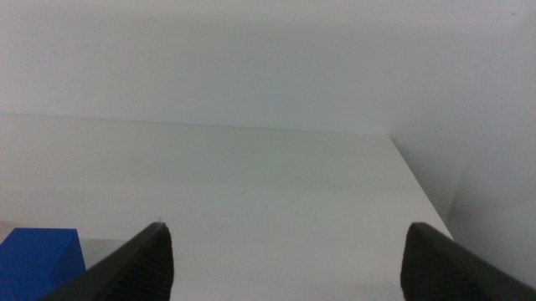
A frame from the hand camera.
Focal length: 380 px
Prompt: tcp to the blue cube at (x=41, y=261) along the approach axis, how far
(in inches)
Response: 5.1 in along the approach axis.

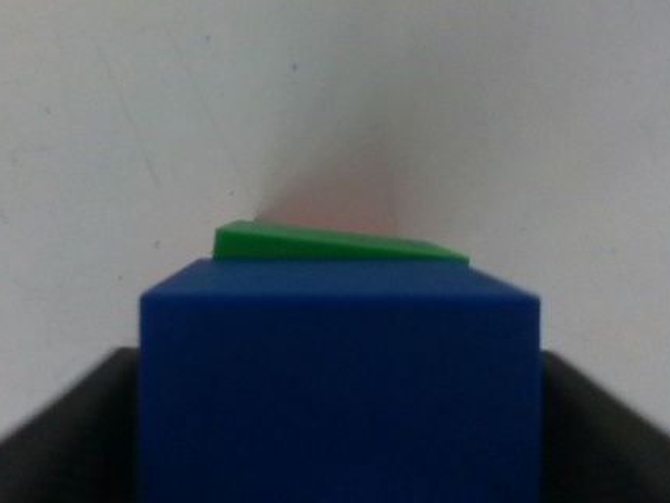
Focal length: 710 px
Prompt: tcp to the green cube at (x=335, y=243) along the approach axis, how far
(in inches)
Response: 3.9 in along the approach axis.

